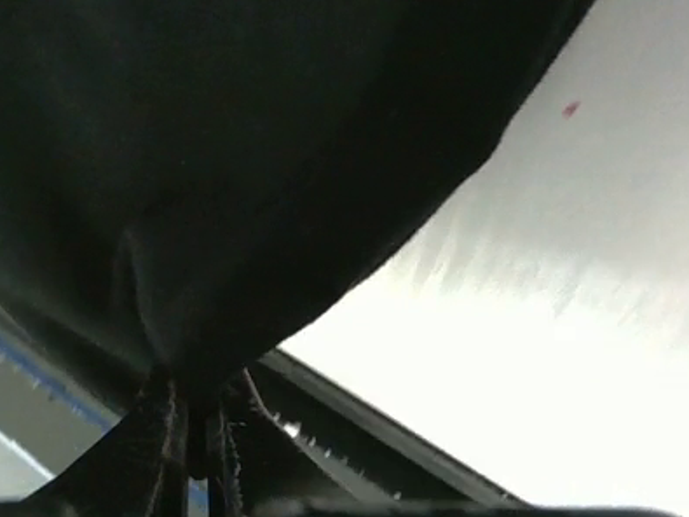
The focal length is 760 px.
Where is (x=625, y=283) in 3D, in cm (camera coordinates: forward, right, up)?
(15.3, 5.1, -0.5)

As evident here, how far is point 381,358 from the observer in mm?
192

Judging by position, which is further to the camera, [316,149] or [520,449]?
[520,449]

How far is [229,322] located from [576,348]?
0.072m

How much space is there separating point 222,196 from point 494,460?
9.2 cm

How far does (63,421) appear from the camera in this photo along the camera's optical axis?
0.284 meters

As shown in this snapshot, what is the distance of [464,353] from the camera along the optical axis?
0.586ft

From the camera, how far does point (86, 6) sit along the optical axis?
0.525 ft

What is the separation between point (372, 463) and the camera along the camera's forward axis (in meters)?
0.213

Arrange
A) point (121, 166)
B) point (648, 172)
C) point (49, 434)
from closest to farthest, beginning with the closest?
point (648, 172) → point (121, 166) → point (49, 434)

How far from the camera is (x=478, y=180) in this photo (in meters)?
0.156

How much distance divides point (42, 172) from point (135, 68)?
0.042 meters

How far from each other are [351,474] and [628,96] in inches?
5.05

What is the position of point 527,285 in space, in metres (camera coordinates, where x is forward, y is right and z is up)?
(0.163, 0.036, -0.006)

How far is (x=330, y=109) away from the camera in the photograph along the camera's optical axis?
151 millimetres

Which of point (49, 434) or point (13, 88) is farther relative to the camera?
point (49, 434)

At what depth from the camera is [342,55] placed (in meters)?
0.145

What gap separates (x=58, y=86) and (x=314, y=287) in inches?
3.08

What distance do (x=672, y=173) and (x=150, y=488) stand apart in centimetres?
10.5

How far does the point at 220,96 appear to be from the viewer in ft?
0.519

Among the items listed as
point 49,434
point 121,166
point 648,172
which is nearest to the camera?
point 648,172

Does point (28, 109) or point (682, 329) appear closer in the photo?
point (682, 329)

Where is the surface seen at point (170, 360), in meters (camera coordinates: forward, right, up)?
(0.126, -0.030, -0.018)
